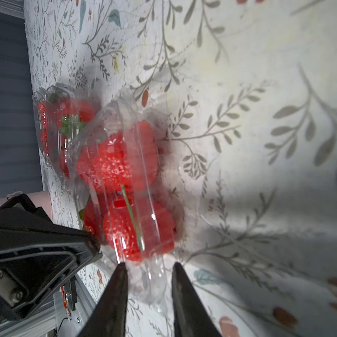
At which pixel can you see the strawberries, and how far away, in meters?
(117, 166), 0.102 meters

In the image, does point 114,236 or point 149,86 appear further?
point 149,86

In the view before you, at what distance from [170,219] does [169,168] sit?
29 mm

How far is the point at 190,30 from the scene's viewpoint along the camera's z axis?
95 millimetres

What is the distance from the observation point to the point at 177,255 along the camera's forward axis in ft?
0.399

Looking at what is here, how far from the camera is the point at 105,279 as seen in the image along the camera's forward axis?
0.748ft

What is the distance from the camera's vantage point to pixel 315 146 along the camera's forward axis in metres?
0.065

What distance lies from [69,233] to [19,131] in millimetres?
682

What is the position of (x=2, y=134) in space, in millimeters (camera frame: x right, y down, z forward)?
(-553, -106, 575)

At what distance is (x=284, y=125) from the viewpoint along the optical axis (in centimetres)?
7.1

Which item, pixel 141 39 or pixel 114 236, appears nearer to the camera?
pixel 114 236

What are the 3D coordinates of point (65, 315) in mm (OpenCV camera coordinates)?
(-225, 297, 395)

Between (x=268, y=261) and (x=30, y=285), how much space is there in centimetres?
15.0

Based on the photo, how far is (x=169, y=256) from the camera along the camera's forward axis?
127 mm

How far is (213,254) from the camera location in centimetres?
10.0

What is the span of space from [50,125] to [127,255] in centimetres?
18.8

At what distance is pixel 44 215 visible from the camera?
0.175 meters
